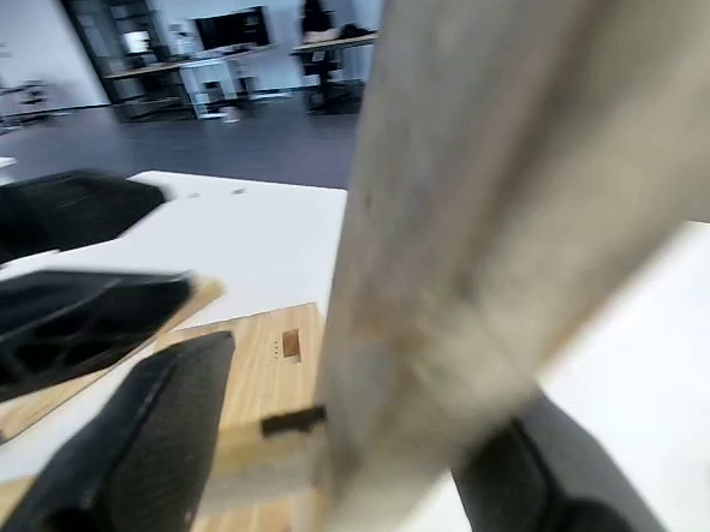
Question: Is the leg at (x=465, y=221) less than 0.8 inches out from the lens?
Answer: No.

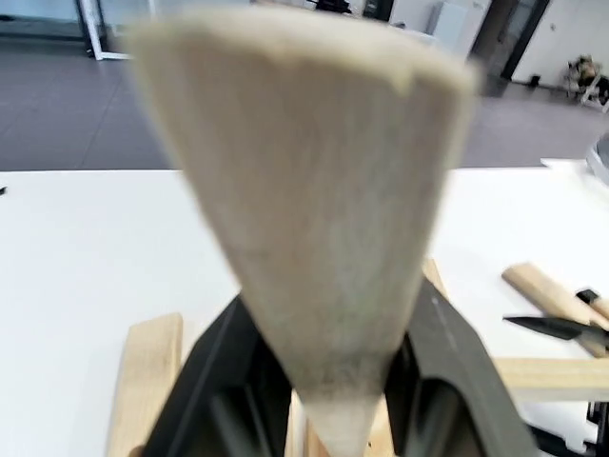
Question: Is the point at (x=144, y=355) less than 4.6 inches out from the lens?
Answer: No.

